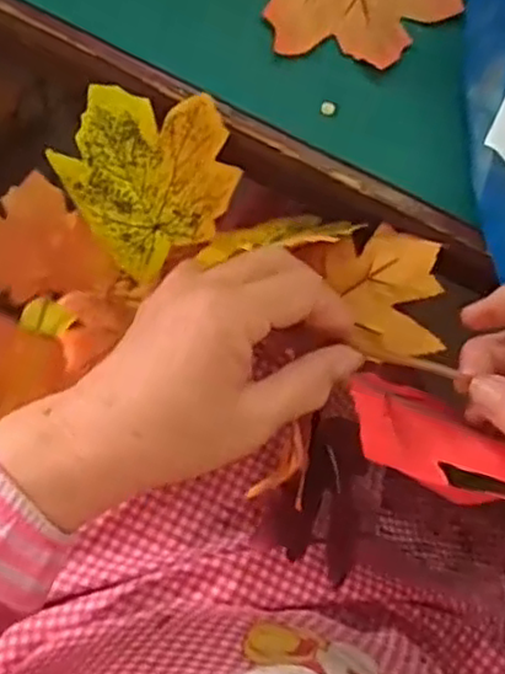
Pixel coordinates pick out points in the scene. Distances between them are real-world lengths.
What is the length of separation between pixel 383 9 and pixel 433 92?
5.0 cm

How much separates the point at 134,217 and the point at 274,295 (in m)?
0.085

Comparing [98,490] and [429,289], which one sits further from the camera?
[429,289]

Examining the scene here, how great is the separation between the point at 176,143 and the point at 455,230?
13.2 centimetres

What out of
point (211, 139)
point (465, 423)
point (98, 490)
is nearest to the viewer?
point (98, 490)

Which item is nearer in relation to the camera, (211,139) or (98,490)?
(98,490)

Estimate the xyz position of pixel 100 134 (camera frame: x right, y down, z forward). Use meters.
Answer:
(-0.066, -0.088, 0.328)

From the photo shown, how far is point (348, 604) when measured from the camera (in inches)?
15.55

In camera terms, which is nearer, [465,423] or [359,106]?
[465,423]

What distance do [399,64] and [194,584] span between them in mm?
270

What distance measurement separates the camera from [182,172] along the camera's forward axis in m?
0.348

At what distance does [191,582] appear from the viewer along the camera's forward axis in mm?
375

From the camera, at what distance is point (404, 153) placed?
13.65 inches

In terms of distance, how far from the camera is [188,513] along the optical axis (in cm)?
39.6

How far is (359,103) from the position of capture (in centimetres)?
35.2

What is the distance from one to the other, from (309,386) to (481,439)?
75 mm

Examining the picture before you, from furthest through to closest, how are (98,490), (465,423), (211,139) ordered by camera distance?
(211,139) > (465,423) > (98,490)

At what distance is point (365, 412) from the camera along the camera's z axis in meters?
0.315

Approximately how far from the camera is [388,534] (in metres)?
0.535

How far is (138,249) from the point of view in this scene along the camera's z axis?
34.7 centimetres

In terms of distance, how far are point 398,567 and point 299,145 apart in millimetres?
252

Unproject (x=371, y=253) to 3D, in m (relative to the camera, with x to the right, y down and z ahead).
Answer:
(0.056, -0.039, 0.357)

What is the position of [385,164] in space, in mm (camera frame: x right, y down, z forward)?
(61, -79, 348)
